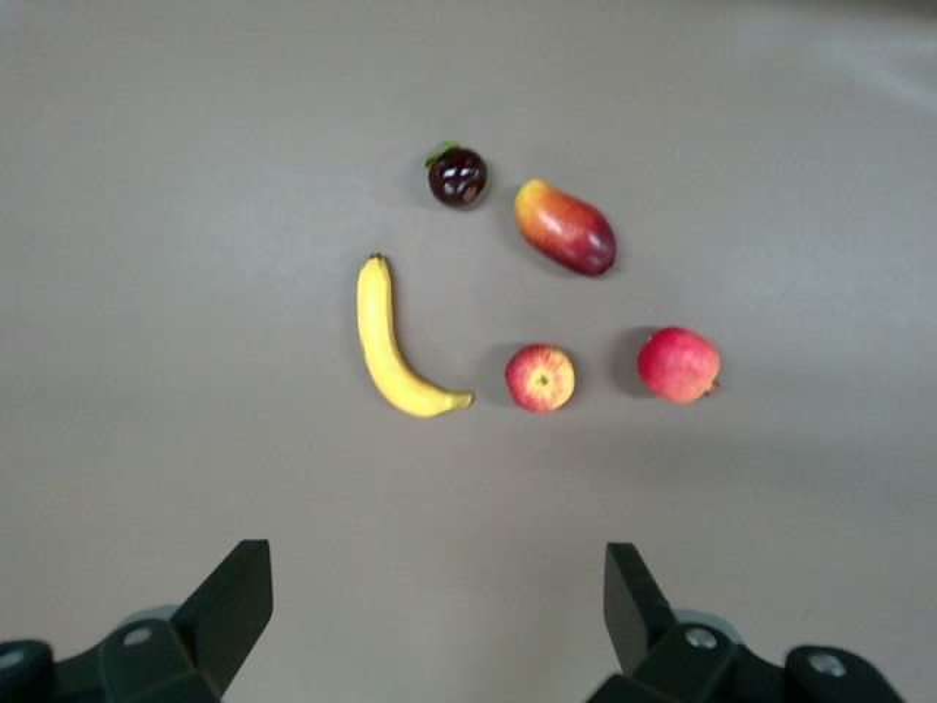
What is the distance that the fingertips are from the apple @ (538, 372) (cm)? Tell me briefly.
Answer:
Roughly 42.1 centimetres.
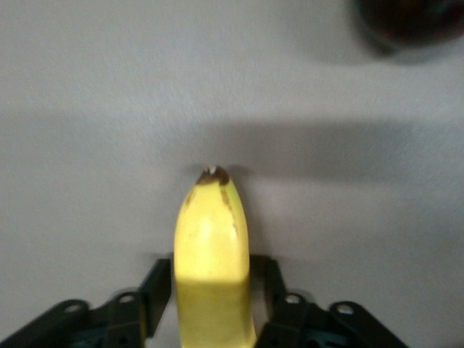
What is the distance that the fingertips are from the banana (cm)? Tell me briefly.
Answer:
Roughly 4.7 centimetres.
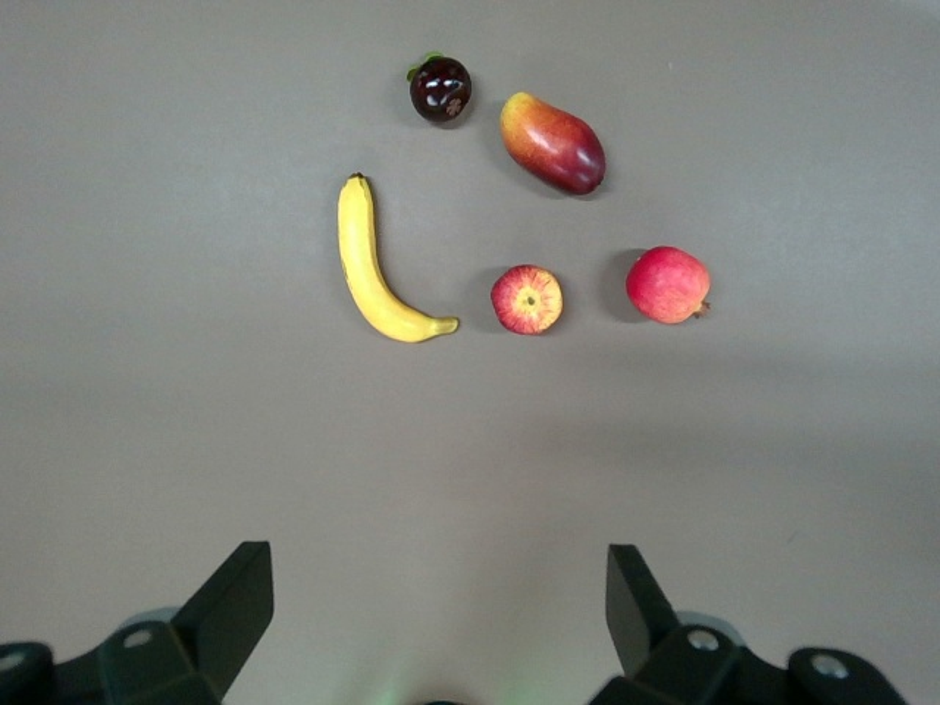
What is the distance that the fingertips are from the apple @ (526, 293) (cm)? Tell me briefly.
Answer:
Roughly 42.3 centimetres.
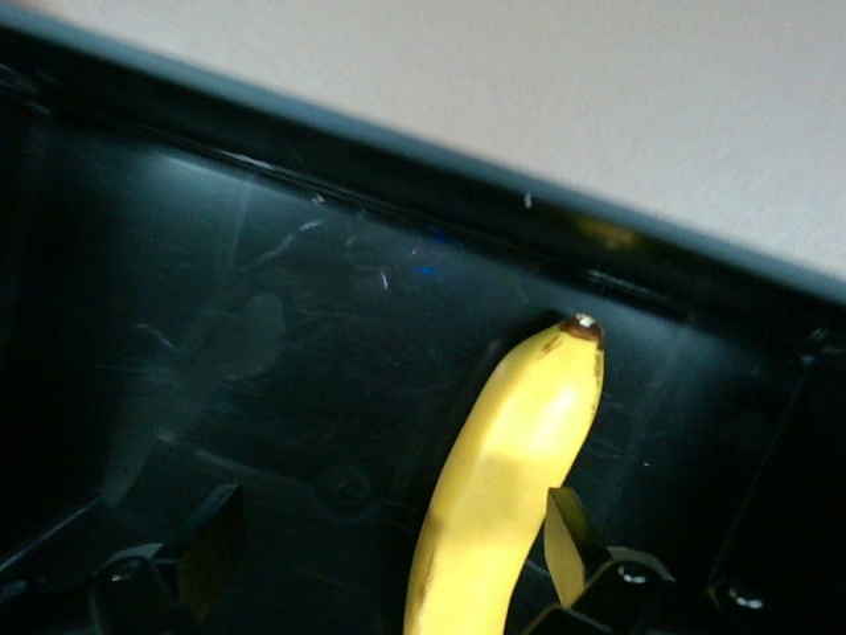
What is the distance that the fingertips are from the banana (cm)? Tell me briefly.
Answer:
Roughly 4.9 centimetres.
